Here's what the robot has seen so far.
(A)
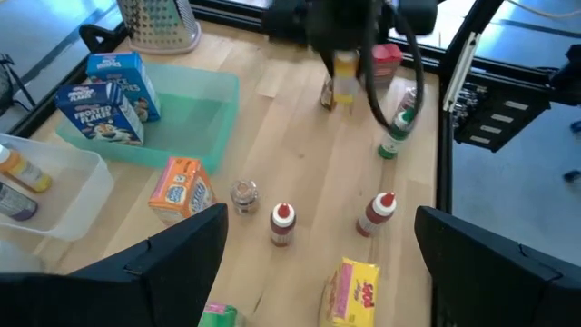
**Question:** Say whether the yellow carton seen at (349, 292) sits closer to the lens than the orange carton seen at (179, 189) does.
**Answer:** Yes.

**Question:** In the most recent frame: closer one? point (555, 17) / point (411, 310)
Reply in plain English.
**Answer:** Point (411, 310), it seems.

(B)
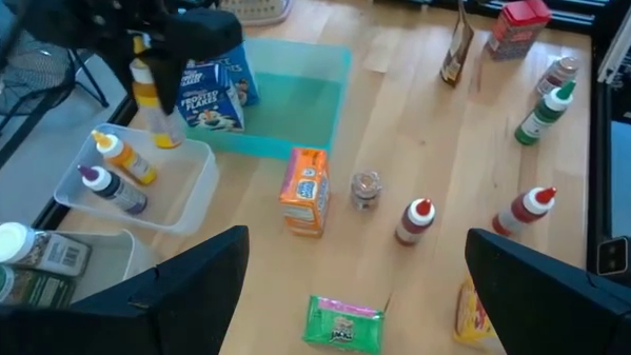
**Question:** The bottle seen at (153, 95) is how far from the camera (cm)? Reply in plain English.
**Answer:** It's roughly 33.6 cm from the lens.

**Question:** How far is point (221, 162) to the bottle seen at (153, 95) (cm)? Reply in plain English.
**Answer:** Around 20.4 cm.

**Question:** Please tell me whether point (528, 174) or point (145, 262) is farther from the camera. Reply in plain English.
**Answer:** Point (528, 174) is further.

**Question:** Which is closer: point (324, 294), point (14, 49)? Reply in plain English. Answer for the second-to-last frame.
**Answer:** Point (324, 294).

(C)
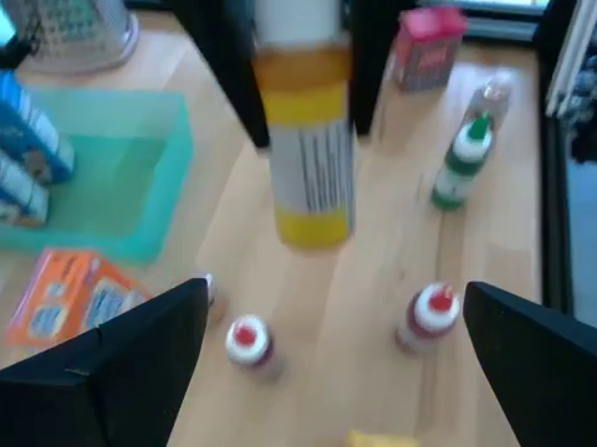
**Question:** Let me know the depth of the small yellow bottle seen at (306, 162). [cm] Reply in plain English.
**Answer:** I'd say 13.5 cm.

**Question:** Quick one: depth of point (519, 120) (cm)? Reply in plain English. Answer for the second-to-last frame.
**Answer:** 52.9 cm.

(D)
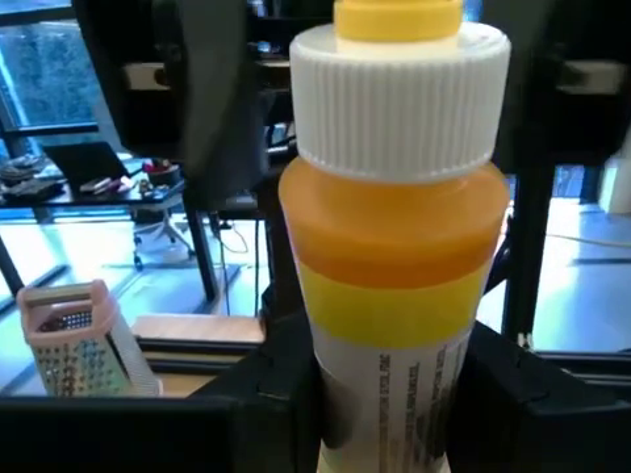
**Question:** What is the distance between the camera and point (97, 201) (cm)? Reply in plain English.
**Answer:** Estimated at 218.8 cm.

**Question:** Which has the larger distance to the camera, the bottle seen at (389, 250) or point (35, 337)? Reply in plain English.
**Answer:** Point (35, 337), I'd say.

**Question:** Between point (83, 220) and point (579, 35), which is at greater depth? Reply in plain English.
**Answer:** Point (83, 220) is farther.

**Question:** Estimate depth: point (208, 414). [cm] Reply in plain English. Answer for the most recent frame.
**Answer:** Roughly 3.5 cm.

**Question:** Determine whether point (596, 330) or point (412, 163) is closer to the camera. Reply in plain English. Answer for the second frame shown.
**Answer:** Point (596, 330) is closer.

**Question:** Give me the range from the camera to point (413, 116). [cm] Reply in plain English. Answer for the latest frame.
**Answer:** The depth is 4.5 cm.

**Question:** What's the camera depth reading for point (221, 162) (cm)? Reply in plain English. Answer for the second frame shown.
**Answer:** Its depth is about 53.2 cm.

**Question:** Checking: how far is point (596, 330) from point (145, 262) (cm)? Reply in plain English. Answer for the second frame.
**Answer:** Just about 45.3 cm.

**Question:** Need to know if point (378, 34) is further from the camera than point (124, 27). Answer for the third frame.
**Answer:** No.

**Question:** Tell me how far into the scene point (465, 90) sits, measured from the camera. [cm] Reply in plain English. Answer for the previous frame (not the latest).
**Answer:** Somewhere near 50.1 cm.

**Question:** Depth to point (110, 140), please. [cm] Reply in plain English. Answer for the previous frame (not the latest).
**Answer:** I'd say 50.3 cm.

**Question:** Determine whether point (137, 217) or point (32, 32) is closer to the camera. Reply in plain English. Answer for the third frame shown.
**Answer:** point (137, 217)

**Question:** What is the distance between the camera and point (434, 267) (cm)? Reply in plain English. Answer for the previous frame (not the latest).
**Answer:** Somewhere near 39.0 cm.

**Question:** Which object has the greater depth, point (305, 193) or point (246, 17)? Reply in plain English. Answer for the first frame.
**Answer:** The farther one is point (246, 17).

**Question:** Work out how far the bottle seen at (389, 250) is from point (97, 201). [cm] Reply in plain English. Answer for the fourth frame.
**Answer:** It comes to 241.3 cm.

